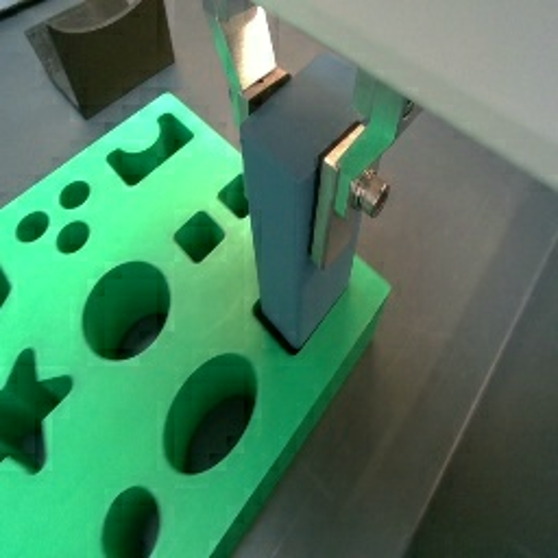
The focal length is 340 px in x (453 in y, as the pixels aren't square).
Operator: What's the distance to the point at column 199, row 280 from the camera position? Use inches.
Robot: The camera is 8 inches from the point at column 199, row 280.
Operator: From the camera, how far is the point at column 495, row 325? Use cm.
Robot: About 25 centimetres from the camera.
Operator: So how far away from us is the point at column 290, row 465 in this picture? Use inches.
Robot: That's 8 inches.
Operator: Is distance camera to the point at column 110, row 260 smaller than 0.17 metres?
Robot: No
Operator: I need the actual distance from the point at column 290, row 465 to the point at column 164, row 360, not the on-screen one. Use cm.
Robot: I'd say 9 centimetres.
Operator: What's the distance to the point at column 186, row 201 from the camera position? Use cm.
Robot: I'd estimate 24 centimetres.
